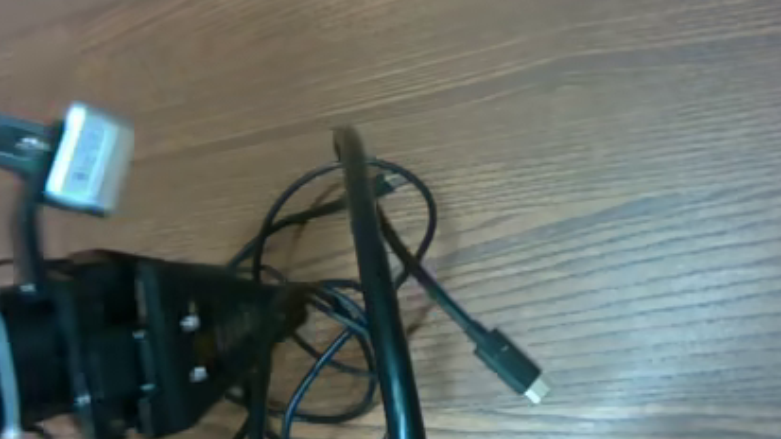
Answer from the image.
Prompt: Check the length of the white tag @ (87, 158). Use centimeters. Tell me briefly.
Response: It's about 4cm long.

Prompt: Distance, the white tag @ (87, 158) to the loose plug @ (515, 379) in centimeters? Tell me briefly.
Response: 25cm

